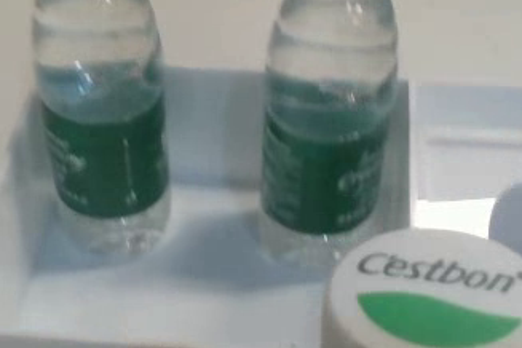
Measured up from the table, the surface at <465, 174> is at 7.3 cm.
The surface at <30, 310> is 0.0 cm above the table.
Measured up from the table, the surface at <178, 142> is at 2.6 cm.
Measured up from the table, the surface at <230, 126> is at 4.1 cm.
